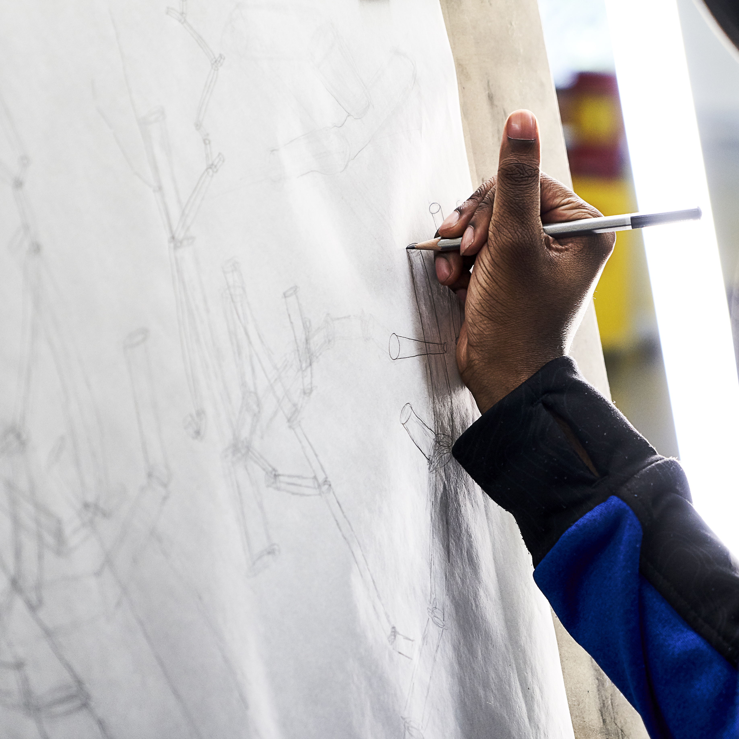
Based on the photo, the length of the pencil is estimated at 0.165 m.
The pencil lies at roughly 0.431 m from the camera.
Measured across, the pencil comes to 0.007 m.
